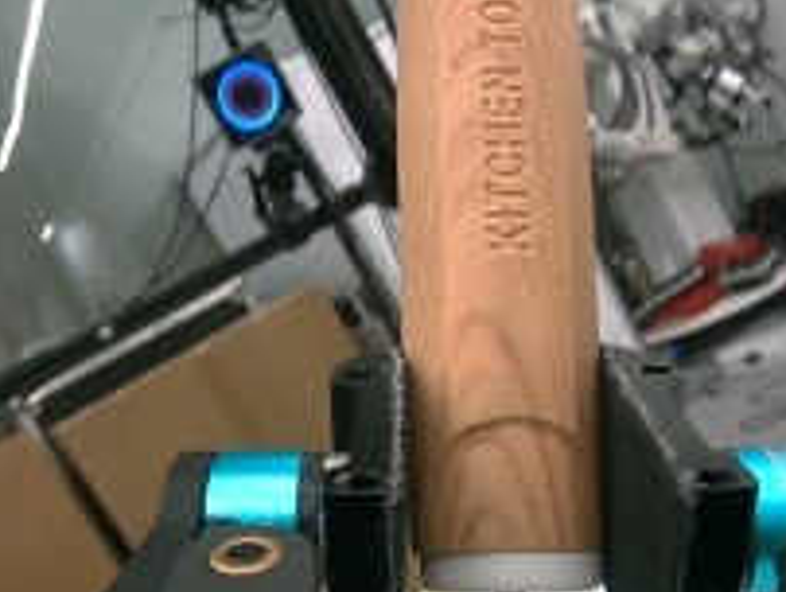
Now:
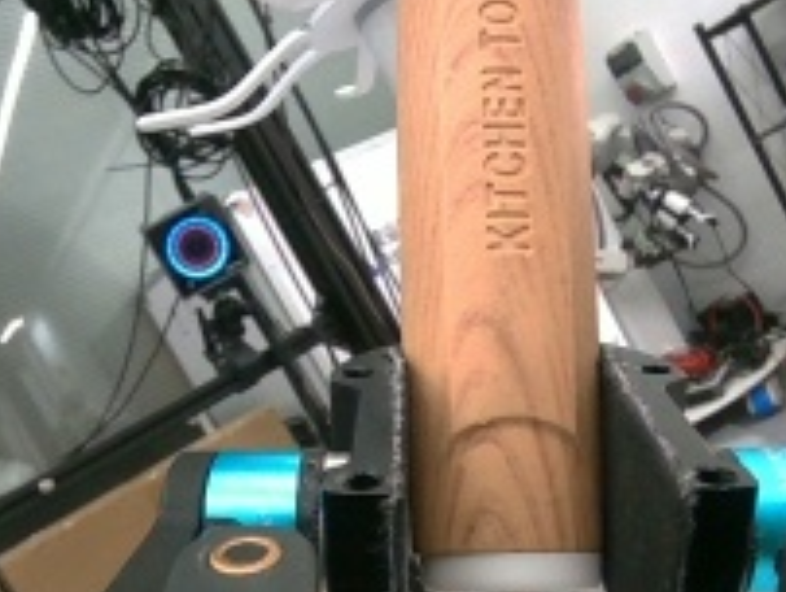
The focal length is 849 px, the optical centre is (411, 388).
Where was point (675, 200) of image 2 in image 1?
[728, 79]
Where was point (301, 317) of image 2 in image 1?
[352, 174]
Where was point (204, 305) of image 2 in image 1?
[254, 160]
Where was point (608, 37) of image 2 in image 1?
out of view
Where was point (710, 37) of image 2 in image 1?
out of view
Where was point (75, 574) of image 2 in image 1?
[129, 443]
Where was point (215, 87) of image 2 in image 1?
out of view
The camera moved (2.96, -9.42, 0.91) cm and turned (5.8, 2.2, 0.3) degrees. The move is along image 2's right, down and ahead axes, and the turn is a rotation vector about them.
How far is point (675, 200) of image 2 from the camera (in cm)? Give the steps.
Same point in image 1: (728, 79)
Lens distortion: small
Corrected for the turn = (728, 79) rotated by (-5.8, -2.2, -0.3) degrees = (681, 175)
Shift in y = 175 - 200 = -25 px
Pixels from centre = 175 - 388 = -213 px
Depth = (focal length * move down - pixels from centre * move ahead) / shift = (849 * (-9.42) - (-213) * 0.91) / (-25) = (-7997.58 - (-193.83)) / (-25) = -7803.75 / (-25) = 312.1 cm
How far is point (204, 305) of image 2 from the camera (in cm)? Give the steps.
Same point in image 1: (254, 160)
Lens distortion: small
Corrected for the turn = (254, 160) rotated by (-5.8, -2.2, -0.3) degrees = (223, 250)
Shift in y = 250 - 305 = -55 px
Pixels from centre = 250 - 388 = -138 px
Depth = (focal length * move down - pixels from centre * move ahead) / shift = (849 * (-9.42) - (-138) * 0.91) / (-55) = (-7997.58 - (-125.58)) / (-55) = -7872 / (-55) = 143.1 cm
